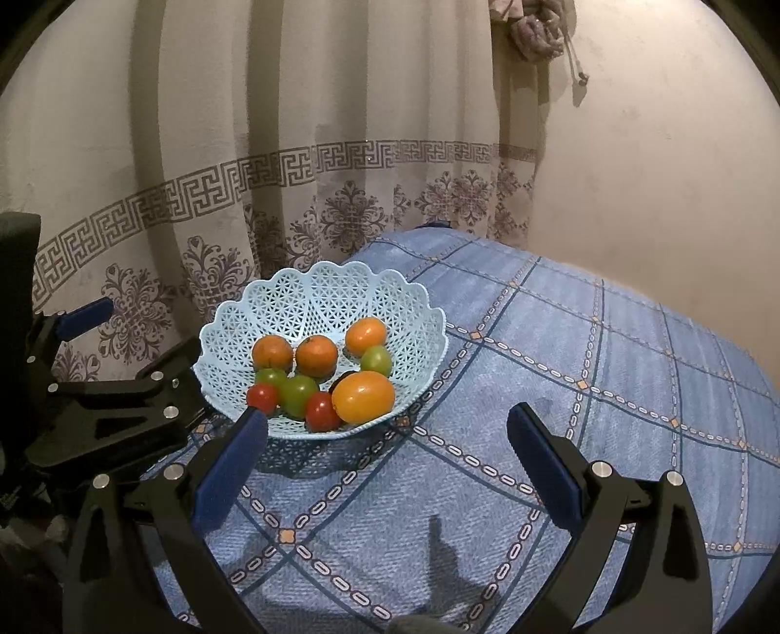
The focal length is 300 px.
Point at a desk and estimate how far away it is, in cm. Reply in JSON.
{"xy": [560, 390], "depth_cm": 24.7}
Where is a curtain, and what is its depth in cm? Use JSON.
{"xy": [292, 147], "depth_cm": 31.1}
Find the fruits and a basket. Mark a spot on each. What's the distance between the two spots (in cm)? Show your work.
Fruits: at (321, 373), depth ≈ 25.5 cm
Basket: at (273, 312), depth ≈ 30.9 cm
Gap in the image plane ≈ 8.7 cm
Depth gap = 30.9 - 25.5 = 5.4 cm
Straight-line distance = √(gap in the image plane² + depth gap²) = √(8.7² + 5.4²) = 10.2 cm
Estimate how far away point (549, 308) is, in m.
0.348
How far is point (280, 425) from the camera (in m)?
0.209
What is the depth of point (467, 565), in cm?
13.8
